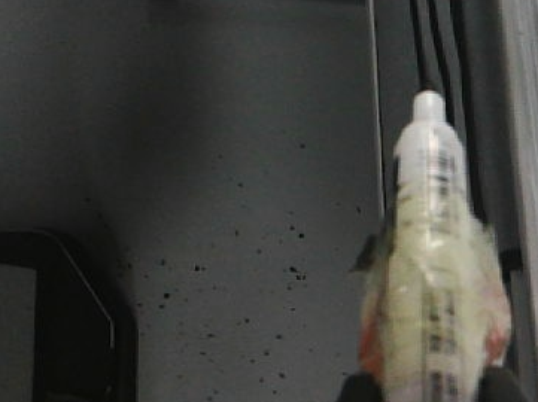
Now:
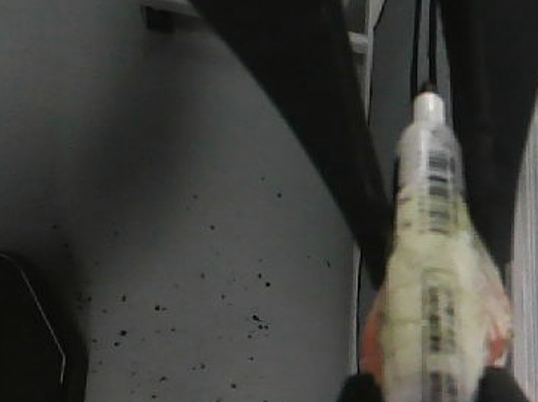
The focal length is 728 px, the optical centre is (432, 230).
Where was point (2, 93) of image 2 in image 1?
[19, 70]
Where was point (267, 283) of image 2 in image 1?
[300, 235]
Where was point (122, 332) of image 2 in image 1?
[166, 295]
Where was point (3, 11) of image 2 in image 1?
out of view
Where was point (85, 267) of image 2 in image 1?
[122, 234]
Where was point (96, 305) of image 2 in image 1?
[136, 271]
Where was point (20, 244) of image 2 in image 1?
[56, 218]
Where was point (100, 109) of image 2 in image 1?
[117, 77]
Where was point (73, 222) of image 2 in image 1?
[105, 192]
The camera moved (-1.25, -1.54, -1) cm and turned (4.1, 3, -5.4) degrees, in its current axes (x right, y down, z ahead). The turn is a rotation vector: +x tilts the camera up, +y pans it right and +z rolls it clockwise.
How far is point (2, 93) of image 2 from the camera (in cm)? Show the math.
In image 1: (19, 70)
Lens distortion: too large to triangulate
Depth ≈ 105.8 cm
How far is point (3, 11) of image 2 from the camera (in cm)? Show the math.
In image 1: out of view, so can't triangulate
Depth ≈ 109.4 cm
